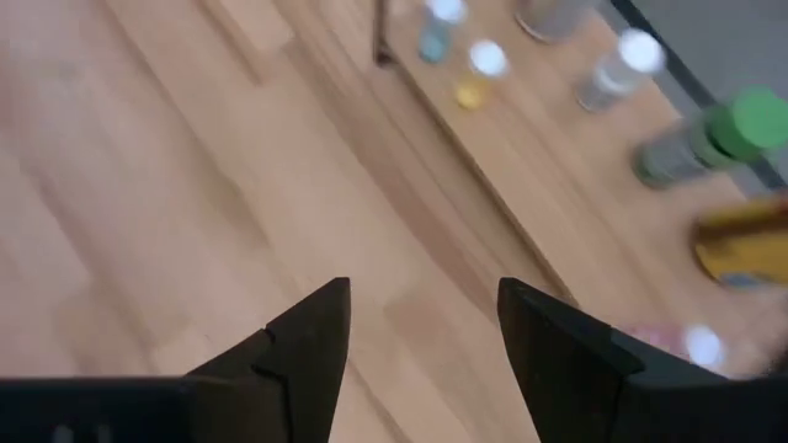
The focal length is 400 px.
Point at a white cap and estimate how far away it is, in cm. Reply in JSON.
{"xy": [488, 57], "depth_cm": 29.7}
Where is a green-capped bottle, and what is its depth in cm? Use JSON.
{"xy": [740, 129], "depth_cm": 26.7}
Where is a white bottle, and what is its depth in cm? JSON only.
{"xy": [633, 63], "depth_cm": 30.2}
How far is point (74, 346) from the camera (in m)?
0.330
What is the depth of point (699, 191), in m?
0.363
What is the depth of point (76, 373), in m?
0.327
